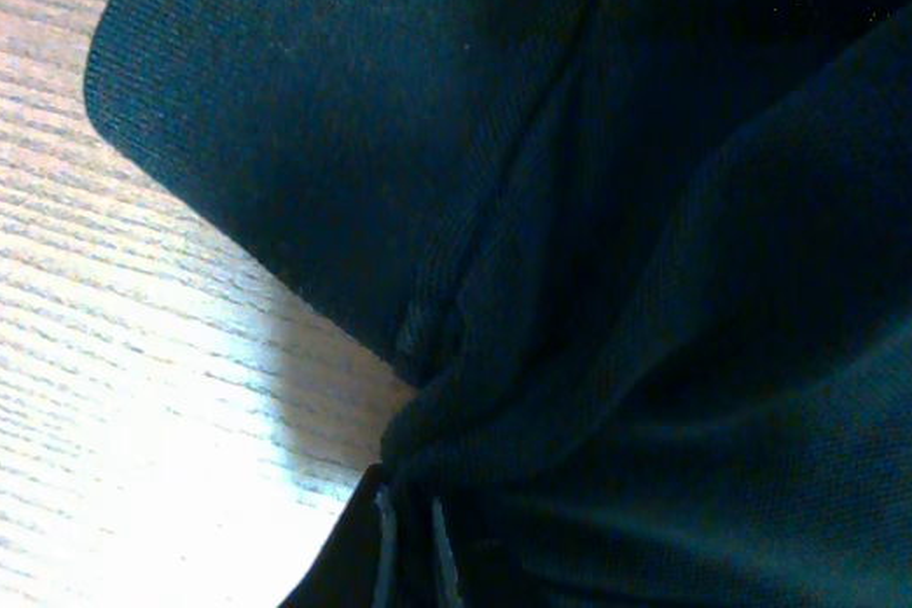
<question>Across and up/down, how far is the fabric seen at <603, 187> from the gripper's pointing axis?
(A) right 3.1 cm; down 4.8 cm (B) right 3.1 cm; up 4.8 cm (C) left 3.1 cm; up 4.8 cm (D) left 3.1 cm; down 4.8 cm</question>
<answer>B</answer>
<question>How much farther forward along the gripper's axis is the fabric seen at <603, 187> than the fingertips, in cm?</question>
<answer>1.8 cm</answer>
